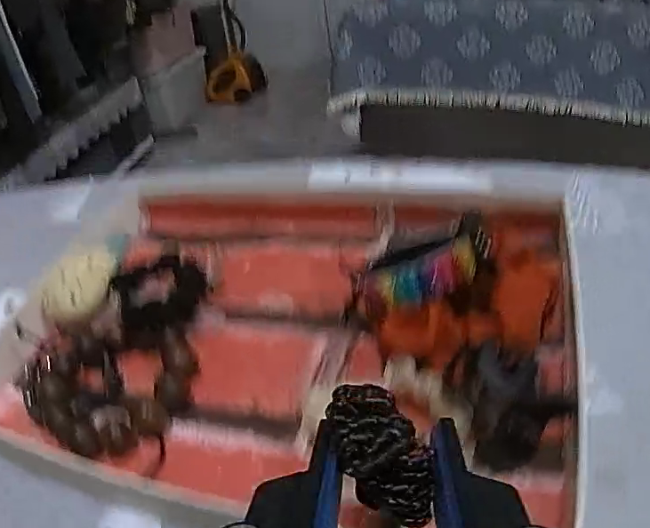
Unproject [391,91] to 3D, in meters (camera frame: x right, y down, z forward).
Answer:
(0.172, -0.467, 1.422)

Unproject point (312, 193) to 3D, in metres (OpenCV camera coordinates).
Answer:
(-0.009, -0.050, 0.386)

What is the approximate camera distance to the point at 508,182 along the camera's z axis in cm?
40.7

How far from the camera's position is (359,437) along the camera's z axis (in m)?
0.126

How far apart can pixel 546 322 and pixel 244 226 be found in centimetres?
23.5

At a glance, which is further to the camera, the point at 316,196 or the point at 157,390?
the point at 316,196

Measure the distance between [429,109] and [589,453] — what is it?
1.327 meters

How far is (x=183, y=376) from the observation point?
0.899 feet

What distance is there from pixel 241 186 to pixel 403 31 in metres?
1.103

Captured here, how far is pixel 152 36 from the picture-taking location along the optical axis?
2.558m

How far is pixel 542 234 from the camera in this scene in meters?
0.337

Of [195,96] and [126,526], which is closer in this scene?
[126,526]

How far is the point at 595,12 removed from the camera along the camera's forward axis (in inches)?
46.63

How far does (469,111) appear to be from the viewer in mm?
1411

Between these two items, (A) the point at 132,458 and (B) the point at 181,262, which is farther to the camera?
(B) the point at 181,262

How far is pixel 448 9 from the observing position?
1279mm

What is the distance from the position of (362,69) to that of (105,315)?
48.57 inches

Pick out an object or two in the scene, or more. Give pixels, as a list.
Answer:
- dark braided cord (385, 466)
